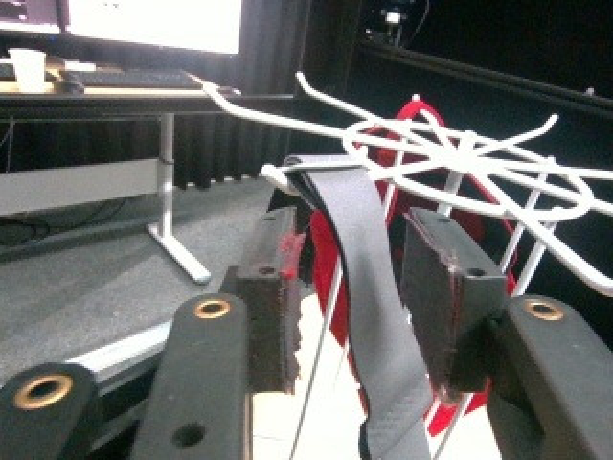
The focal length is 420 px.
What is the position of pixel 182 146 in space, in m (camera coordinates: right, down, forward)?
(-0.679, -0.459, 2.300)

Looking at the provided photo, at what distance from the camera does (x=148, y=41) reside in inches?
57.02

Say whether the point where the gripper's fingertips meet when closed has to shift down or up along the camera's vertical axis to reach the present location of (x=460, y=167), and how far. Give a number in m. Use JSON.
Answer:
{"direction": "up", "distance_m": 0.032}

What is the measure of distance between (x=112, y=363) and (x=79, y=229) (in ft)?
2.903

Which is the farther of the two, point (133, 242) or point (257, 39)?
point (257, 39)

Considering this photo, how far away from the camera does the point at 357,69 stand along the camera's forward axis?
56.07 inches

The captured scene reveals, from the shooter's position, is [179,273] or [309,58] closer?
[309,58]

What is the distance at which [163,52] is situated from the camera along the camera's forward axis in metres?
1.655

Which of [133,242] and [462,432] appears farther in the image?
[133,242]

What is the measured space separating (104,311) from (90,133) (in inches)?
35.12

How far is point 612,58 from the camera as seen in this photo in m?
1.010

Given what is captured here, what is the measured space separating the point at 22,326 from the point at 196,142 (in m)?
1.310

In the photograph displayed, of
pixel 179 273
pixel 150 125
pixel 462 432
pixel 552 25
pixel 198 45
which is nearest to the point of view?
pixel 462 432

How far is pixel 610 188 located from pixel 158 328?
4.609ft

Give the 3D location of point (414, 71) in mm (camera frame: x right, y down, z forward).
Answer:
(339, -495, 1293)

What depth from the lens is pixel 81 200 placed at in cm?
162.9

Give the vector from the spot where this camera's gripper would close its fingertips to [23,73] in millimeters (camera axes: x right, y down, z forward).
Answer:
(-719, -399, 934)

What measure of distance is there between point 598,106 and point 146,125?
1.869 meters

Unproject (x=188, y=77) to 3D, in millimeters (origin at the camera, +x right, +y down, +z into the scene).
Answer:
(-430, -556, 1523)

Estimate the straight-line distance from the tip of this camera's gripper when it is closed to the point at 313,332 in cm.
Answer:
56.9

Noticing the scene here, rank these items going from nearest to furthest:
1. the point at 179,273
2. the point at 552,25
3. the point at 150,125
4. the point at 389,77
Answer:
the point at 552,25 < the point at 389,77 < the point at 179,273 < the point at 150,125

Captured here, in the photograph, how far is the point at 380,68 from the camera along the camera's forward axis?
54.20 inches

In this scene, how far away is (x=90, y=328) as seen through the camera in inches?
55.06

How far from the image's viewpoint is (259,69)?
7.531 ft

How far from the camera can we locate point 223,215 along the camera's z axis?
7.407ft

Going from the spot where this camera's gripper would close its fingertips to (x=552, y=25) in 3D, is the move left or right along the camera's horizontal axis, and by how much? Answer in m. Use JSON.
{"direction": "right", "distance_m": 0.645}

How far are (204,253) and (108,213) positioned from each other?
1.882 ft
